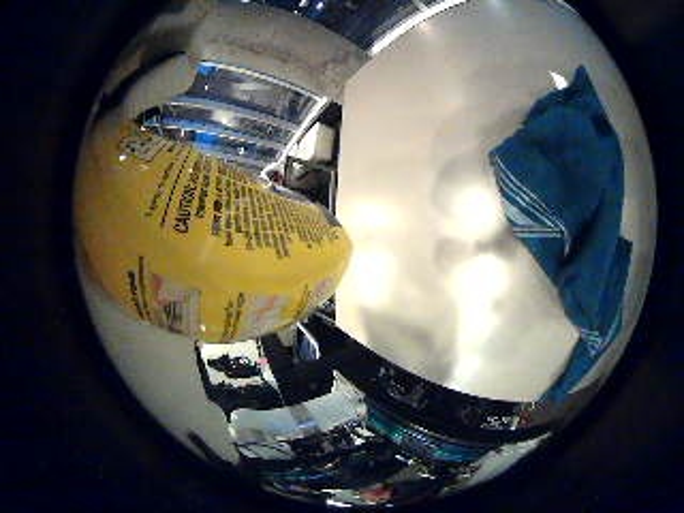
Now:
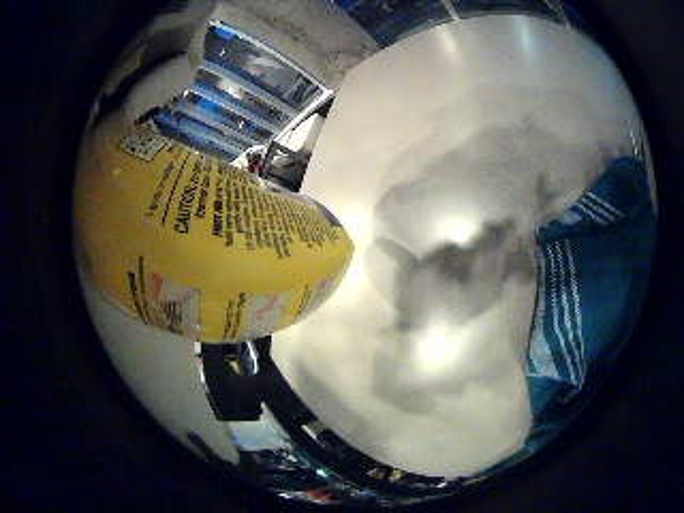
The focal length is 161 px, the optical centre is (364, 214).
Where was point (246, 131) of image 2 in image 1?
[249, 154]
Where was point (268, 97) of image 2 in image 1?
[263, 117]
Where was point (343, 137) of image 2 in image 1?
[362, 138]
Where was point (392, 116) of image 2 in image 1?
[396, 116]
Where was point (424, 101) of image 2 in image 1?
[415, 102]
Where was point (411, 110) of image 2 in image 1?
[408, 110]
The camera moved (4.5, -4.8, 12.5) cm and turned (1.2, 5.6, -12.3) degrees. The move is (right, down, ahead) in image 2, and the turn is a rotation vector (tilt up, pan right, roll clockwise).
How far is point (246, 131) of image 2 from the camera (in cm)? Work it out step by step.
In image 1: (249, 154)
Lens distortion: too large to triangulate
Depth by eye ≈ 319.8 cm
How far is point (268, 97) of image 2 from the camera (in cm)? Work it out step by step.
In image 1: (263, 117)
Lens distortion: too large to triangulate
Depth by eye ≈ 205.5 cm
